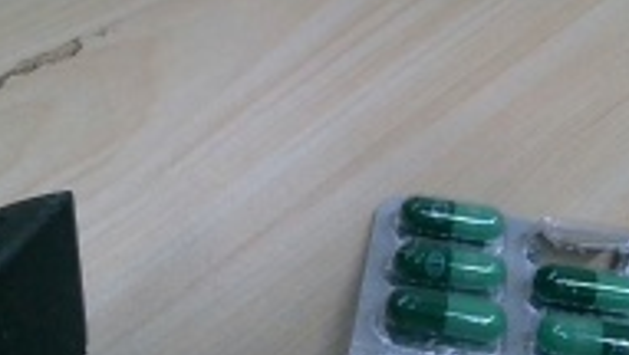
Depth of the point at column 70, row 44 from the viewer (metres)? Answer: 0.182 metres
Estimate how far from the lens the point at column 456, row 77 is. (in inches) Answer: 7.0 inches
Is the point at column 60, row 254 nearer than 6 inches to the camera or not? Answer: yes
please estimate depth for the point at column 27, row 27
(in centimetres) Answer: 18.5 centimetres
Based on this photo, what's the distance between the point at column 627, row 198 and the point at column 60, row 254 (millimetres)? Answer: 124 millimetres
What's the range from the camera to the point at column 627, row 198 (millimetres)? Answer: 160 millimetres
